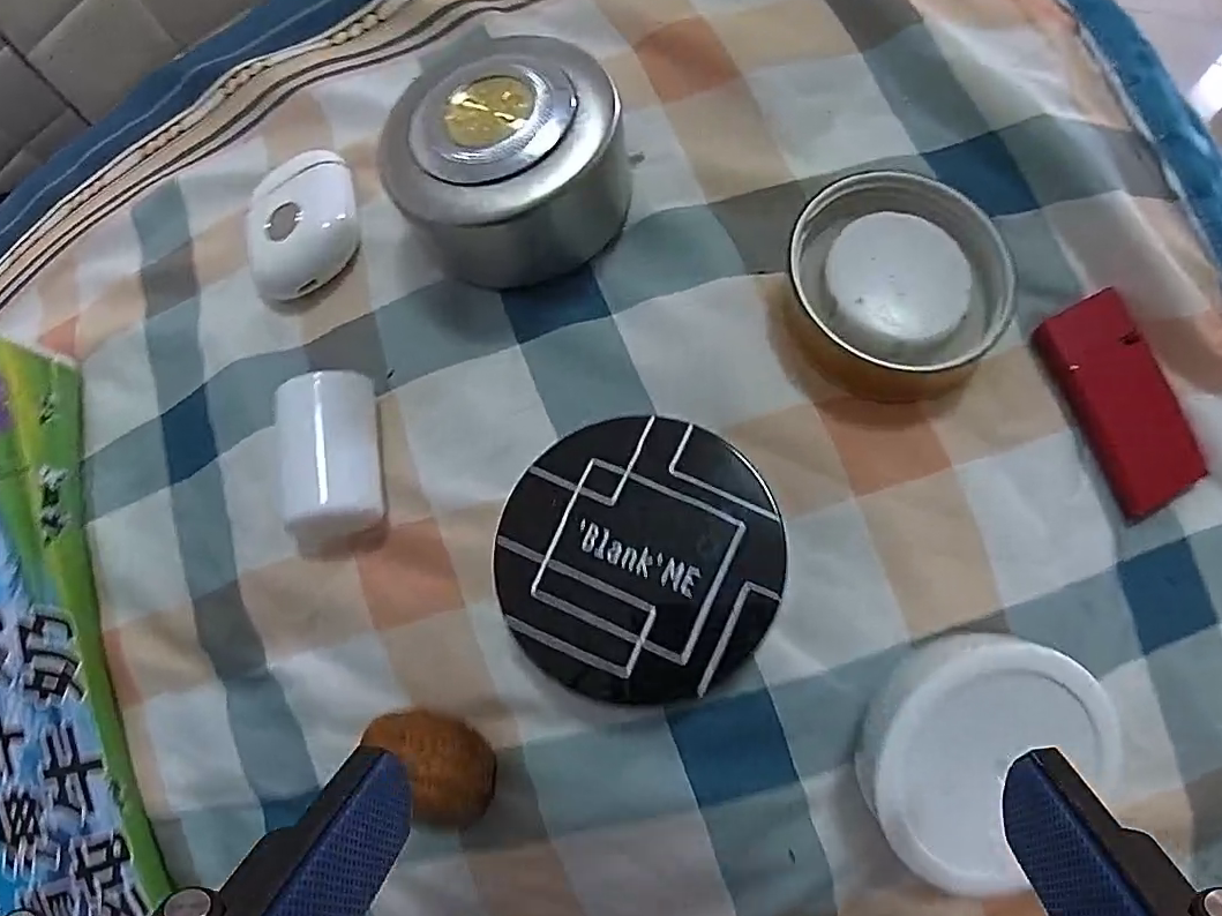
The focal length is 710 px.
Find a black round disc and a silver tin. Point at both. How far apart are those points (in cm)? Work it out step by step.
Black round disc: at (643, 561), depth ≈ 18.3 cm
Silver tin: at (503, 158), depth ≈ 16.6 cm
Offset across the image ≈ 11.5 cm
Depth offset = 18.3 - 16.6 = 1.7 cm
Distance = sqrt(offset across the image^2 + depth offset^2) = sqrt(11.5^2 + 1.7^2) = 11.6 cm
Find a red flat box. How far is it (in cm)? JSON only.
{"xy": [1121, 418], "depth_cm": 19.6}
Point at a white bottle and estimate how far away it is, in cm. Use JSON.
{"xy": [329, 465], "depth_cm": 18.7}
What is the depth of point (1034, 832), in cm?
10.2
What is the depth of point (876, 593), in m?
0.202
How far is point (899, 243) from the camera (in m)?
0.191
